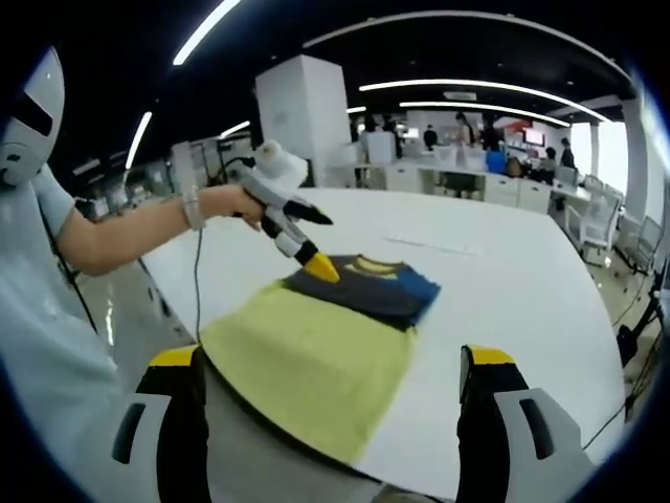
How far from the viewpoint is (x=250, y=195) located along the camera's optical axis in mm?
280

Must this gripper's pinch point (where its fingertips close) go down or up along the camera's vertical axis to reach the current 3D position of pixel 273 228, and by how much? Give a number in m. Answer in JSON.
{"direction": "up", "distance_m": 0.085}

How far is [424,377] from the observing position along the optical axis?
10.36 inches

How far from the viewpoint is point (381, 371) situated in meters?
0.29

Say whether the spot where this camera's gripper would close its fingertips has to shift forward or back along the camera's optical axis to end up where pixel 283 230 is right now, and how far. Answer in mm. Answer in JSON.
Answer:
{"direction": "forward", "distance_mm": 146}

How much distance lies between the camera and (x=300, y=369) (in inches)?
12.13

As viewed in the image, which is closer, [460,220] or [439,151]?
[460,220]

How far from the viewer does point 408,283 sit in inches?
18.25

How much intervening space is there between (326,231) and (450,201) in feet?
2.17

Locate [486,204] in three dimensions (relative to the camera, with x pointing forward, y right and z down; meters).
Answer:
(0.893, 0.774, -0.235)

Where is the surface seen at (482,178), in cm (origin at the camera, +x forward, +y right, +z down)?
(201.0, 172.7, -83.8)

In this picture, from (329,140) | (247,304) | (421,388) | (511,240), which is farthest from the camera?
(329,140)

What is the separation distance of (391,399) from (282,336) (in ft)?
0.71

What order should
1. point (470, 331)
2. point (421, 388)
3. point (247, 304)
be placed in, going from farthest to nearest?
point (247, 304)
point (470, 331)
point (421, 388)

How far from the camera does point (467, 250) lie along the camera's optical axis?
552 mm

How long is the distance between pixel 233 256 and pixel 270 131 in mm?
3145

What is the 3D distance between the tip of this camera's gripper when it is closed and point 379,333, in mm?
253

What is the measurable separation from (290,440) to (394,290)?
0.34m

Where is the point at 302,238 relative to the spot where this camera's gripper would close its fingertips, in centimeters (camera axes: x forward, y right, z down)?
(15.4, -4.8, -7.3)

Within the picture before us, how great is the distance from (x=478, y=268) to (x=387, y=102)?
649.0 cm

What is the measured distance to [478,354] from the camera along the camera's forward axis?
0.08 meters

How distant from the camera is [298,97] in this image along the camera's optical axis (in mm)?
2572

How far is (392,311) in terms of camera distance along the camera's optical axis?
1.277 feet

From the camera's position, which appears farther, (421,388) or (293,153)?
(293,153)

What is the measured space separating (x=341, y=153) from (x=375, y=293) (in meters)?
2.73

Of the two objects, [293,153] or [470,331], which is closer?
[470,331]

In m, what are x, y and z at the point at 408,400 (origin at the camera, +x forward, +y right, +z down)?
(0.236, 0.104, 0.199)
